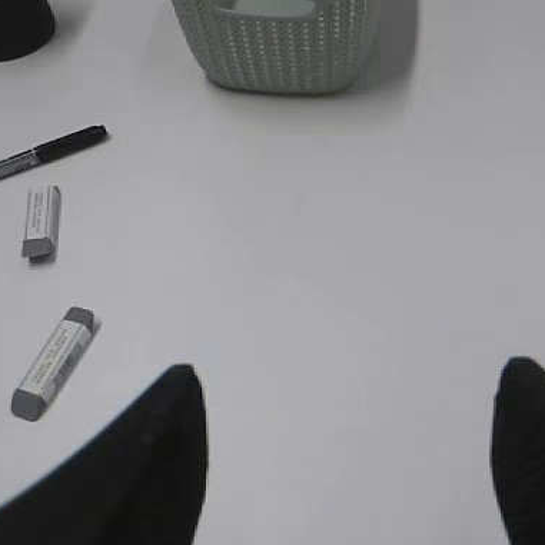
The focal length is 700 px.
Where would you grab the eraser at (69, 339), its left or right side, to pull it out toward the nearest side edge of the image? Left.
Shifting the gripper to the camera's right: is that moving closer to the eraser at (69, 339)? No.
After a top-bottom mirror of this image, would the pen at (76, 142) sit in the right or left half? Left.
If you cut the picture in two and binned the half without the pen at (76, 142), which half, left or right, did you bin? Right.
